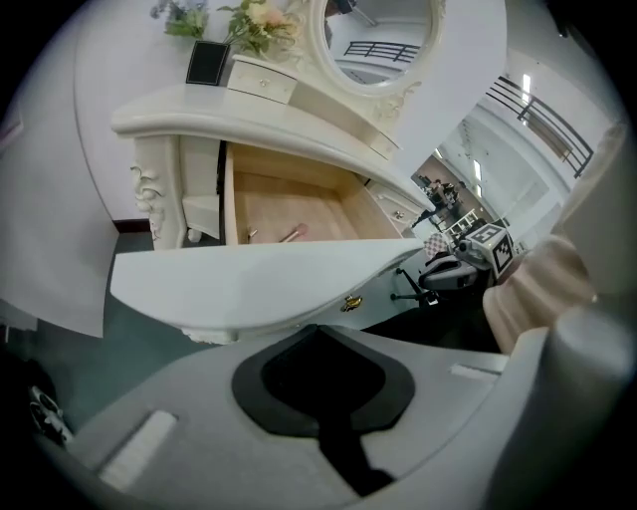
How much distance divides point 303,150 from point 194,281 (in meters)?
0.210

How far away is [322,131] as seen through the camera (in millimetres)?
274

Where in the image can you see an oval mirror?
[374,39]

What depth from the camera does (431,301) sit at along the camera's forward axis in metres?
1.201

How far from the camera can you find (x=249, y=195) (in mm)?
261

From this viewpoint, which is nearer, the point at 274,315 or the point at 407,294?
the point at 274,315

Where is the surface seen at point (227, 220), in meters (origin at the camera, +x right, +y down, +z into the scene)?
(-0.085, -0.029, 0.126)

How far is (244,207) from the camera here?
24.3cm

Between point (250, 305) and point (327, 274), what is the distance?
0.192 ft

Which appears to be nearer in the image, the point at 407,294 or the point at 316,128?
the point at 316,128

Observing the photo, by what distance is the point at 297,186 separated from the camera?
348 mm

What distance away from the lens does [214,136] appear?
5.20 inches

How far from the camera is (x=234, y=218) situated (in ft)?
0.423

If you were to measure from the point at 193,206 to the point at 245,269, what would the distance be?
9.94 inches

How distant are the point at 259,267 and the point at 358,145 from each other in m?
0.513

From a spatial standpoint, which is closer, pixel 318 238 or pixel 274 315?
pixel 274 315

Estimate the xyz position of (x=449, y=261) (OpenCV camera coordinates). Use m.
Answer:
(0.267, 0.019, 0.249)

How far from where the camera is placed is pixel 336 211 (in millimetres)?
378

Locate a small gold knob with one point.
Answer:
(349, 303)
